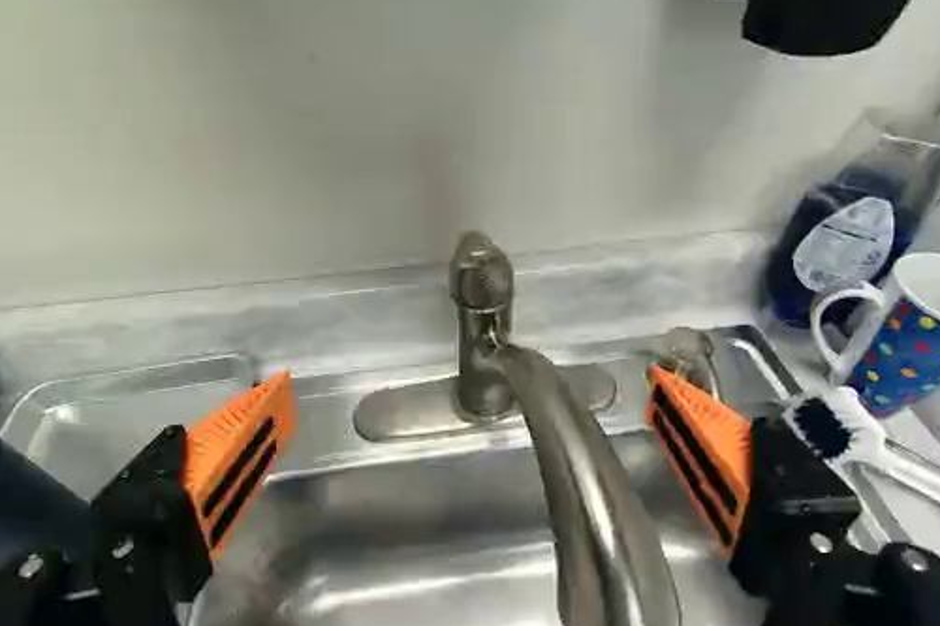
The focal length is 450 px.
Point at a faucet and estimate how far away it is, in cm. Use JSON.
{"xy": [619, 602], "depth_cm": 17.6}
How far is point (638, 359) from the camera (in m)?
0.48
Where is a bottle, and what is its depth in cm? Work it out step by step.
Location: (856, 220)
Endpoints: (787, 322), (925, 119)
Apparent size = sqrt((925 - 787)^2 + (322 - 119)^2) = 245 px
Physical size ≈ 20.7 cm
Depth = focal length * physical size / apparent size = 450 * 20.7 / 245 = 38.0 cm
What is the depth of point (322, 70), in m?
0.32
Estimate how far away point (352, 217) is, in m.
0.41
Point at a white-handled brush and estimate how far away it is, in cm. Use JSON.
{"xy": [831, 420], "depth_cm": 37.1}
